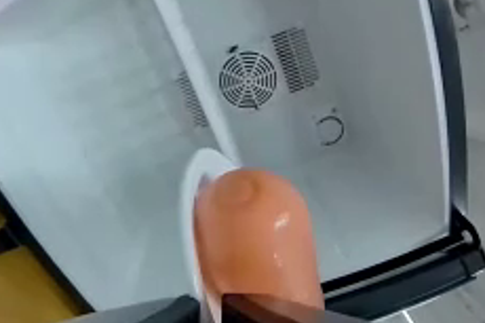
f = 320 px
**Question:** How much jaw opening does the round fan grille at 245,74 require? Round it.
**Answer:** approx. 3 inches

